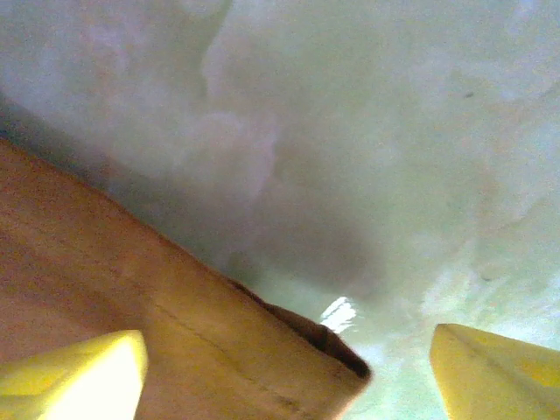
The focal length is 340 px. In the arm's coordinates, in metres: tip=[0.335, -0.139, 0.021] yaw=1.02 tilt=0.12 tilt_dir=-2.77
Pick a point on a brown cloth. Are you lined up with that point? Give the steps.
Brown cloth: pixel (86, 271)
Spot straight below the gripper: (288, 343)
Offset right in the image ≈ -0.056 m
Offset up in the image ≈ 0.021 m
Image right, in the arm's axes = (cos(yaw), sin(yaw)) = (cos(1.02), sin(1.02)) = (0.523, 0.852)
Image up, in the arm's axes = (-sin(yaw), cos(yaw)) = (-0.852, 0.523)
Move = offset right × image right + offset up × image up = -0.056 × (0.523, 0.852) + 0.021 × (-0.852, 0.523) = (-0.047, -0.037) m
Goal = tip + move = (0.335, -0.139) + (-0.047, -0.037) = (0.288, -0.176) m
Length of the move = √((-0.047)² + (-0.037)²) = 0.060 m
Lined up (within 0.02 m)? 0.060 ≥ 0.02, so no
